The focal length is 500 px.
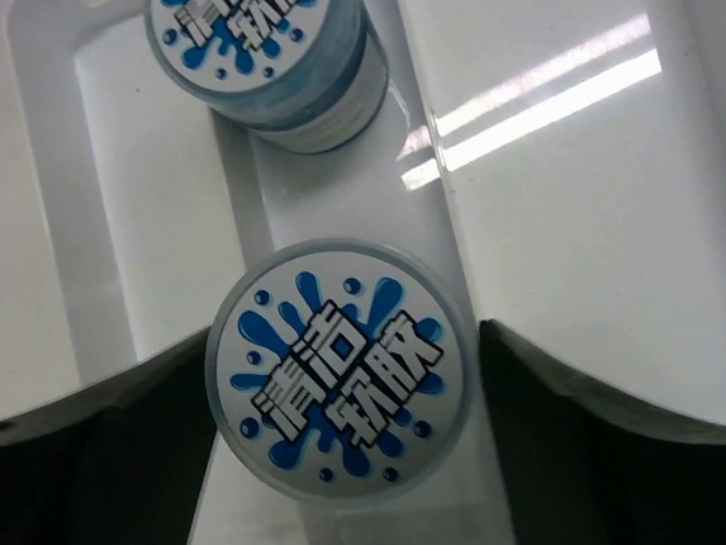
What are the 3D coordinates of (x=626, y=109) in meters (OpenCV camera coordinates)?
(0.100, -0.062, 0.186)

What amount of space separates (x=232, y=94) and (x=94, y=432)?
0.340 feet

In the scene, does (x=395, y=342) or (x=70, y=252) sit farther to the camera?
(x=70, y=252)

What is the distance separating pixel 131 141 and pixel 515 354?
20.4cm

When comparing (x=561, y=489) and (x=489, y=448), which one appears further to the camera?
(x=489, y=448)

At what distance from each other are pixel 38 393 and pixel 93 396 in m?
0.20

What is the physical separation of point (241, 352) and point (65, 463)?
0.175ft

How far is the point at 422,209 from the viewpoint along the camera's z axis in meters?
0.20

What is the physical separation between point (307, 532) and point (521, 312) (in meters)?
0.13

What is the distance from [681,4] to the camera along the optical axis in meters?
0.18

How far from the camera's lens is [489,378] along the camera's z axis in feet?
0.44

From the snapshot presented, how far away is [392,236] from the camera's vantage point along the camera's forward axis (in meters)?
0.21

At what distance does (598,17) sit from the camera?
18.8 centimetres

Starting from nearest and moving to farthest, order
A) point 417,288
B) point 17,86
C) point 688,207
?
point 417,288 → point 688,207 → point 17,86

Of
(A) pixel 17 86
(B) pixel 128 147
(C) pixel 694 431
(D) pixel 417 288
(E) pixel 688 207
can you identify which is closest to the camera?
(C) pixel 694 431

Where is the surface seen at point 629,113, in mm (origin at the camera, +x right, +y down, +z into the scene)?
(101, -60, 186)

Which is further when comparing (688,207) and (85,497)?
(688,207)

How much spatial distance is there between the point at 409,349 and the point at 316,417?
0.03 meters

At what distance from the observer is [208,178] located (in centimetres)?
22.6

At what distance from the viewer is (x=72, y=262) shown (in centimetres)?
21.4

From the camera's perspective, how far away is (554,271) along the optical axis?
0.19 metres

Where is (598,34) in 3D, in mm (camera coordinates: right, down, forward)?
(90, -91, 188)

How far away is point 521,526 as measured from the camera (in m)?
0.11
